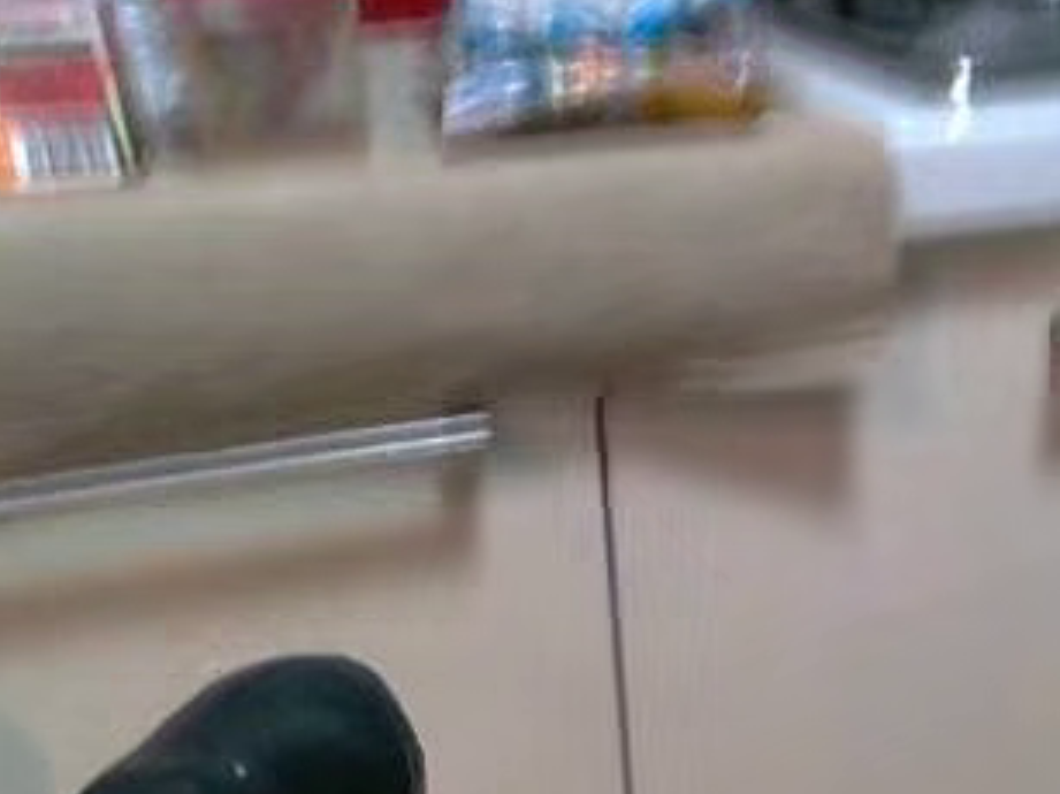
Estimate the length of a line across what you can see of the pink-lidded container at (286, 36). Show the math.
Physical size ≈ 5.8 cm
Opposite edges: (173, 41), (356, 33)
Size in pixels = √((356 - 173)² + (41 - 33)²) = 183 px
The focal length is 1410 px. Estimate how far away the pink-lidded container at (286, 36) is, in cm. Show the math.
Distance = focal length × physical size / size in pixels = 1410 × 5.8 / 183 = 44.7 cm
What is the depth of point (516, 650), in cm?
58.1
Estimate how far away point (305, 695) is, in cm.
9.0
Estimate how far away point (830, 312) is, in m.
0.51
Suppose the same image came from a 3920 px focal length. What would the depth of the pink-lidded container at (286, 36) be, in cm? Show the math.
Distance = focal length × physical size / size in pixels = 3920 × 5.8 / 183 = 124.2 cm
